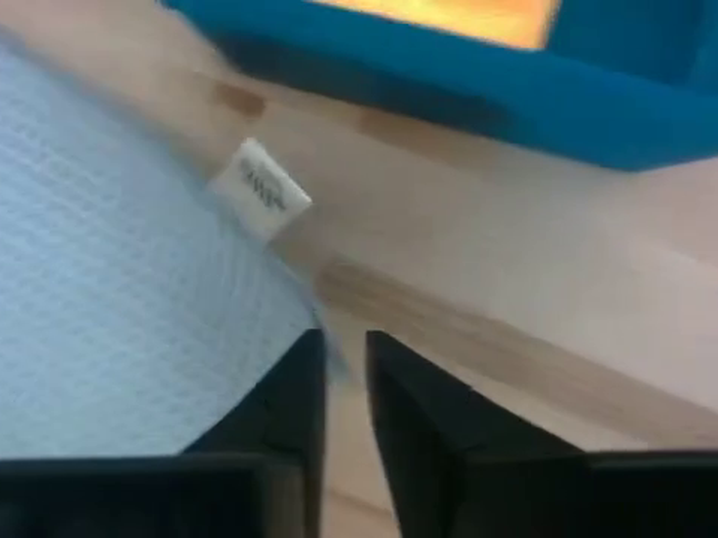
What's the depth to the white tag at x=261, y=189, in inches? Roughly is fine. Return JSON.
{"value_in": 7}
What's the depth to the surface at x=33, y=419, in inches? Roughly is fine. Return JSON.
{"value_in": 7}
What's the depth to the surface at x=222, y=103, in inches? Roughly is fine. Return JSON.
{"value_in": 7}
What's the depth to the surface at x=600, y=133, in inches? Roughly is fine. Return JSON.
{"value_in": 6}
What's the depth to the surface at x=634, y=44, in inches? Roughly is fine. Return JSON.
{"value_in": 7}
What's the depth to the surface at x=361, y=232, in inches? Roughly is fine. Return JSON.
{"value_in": 7}
